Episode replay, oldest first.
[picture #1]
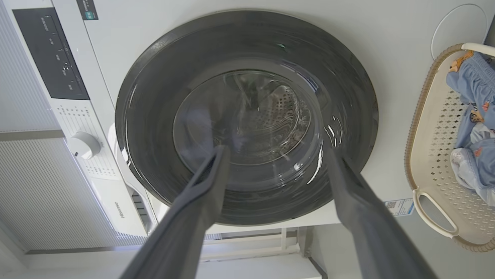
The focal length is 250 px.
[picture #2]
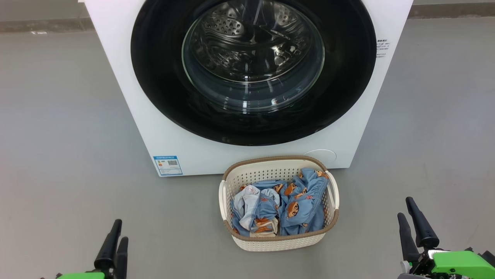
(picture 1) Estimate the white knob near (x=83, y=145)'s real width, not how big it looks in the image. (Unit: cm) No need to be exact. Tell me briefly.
The white knob near (x=83, y=145) has a width of 5 cm.
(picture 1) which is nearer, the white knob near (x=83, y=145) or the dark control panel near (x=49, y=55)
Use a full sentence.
From the camera's viewpoint, the closer of the white knob near (x=83, y=145) and the dark control panel near (x=49, y=55) is the dark control panel.
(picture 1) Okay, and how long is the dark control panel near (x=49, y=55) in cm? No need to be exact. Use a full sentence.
In the real world, the longest dimension of the dark control panel near (x=49, y=55) is about 14 cm.
